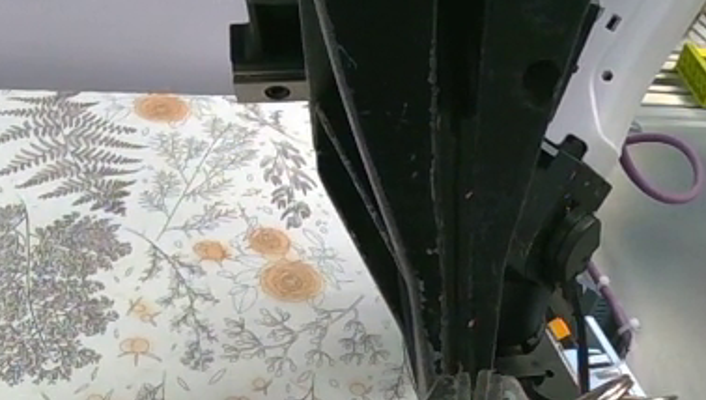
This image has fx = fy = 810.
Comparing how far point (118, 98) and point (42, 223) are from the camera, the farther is point (118, 98).
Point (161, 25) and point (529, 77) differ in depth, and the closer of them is point (529, 77).
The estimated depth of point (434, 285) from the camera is 153 mm.
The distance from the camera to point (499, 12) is 130 mm.
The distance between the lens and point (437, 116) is 141 mm.
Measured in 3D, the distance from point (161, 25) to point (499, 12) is 595 mm.
